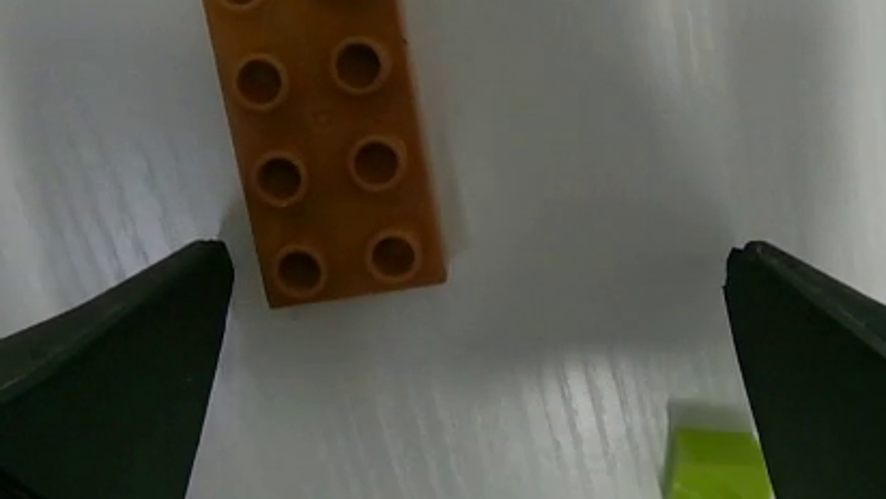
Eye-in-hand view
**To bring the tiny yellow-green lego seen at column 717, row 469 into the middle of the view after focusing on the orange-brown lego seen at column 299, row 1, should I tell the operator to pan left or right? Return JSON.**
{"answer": "right"}

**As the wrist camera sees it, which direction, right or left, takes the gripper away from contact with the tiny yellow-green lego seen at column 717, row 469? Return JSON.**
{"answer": "left"}

